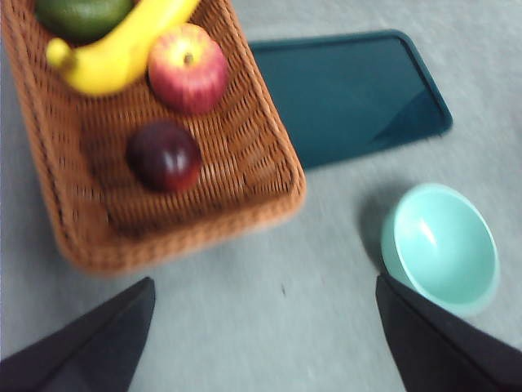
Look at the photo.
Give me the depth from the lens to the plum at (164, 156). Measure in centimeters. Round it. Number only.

29

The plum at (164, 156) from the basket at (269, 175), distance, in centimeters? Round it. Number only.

10

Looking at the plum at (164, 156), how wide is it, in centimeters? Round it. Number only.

5

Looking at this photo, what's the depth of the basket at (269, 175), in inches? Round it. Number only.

13

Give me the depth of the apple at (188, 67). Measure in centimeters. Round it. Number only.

31

